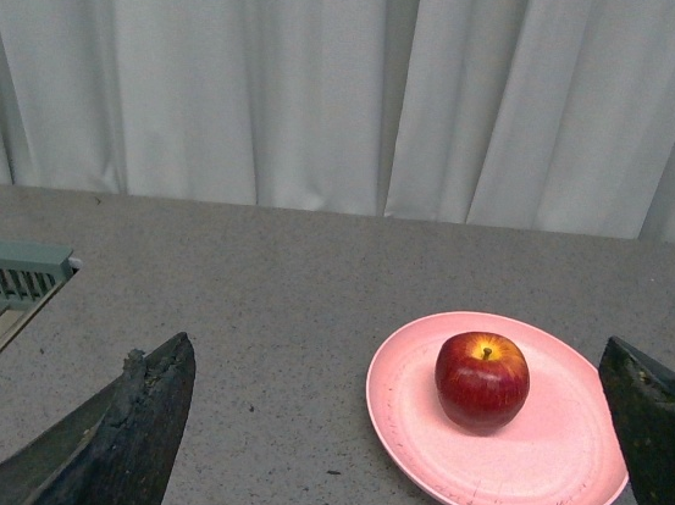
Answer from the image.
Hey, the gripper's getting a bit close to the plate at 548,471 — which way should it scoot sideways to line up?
right
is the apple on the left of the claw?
no
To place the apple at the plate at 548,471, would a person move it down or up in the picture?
down
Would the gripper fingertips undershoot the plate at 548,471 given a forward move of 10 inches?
no
